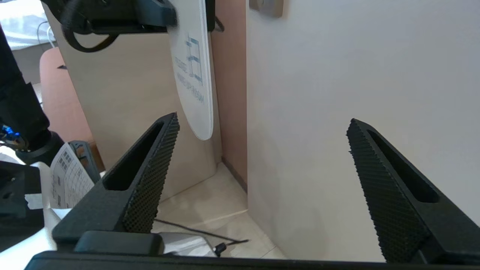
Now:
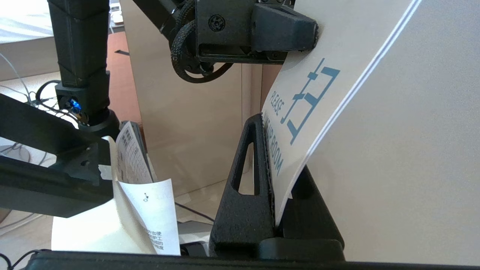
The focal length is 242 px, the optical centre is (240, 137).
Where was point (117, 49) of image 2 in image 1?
[61, 64]
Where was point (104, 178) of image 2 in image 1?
[33, 208]
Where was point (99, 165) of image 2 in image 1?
[26, 195]
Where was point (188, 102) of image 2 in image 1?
[141, 113]
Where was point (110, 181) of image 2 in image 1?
[40, 210]
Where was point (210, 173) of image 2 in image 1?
[177, 181]
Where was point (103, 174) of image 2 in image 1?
[31, 204]
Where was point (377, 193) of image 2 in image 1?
[329, 177]
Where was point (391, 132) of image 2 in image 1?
[330, 119]
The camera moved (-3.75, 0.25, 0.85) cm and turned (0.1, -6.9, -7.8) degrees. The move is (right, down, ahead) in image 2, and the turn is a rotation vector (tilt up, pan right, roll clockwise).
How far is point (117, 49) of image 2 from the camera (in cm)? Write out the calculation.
In image 1: (61, 64)
Lens distortion: small
With the camera's turn undone = (61, 64) rotated by (-0.1, 6.9, 7.8) degrees = (113, 50)
Parallax in x = 113 - 117 = -4 px, too small to triangulate
Depth ≈ 116.5 cm
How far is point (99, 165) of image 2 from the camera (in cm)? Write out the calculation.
In image 1: (26, 195)
Lens distortion: small
With the camera's turn undone = (26, 195) rotated by (-0.1, 6.9, 7.8) degrees = (68, 165)
Parallax in x = 68 - 99 = -31 px
Pixels from centre = 68 - 240 = -172 px
Depth = (focal length * move right - pixels from centre * move ahead) / parallax = (242 * (-3.75) - (-172) * 0.85) / (-31) = (-907.5 - (-146.2)) / (-31) = -761.3 / (-31) = 24.6 cm
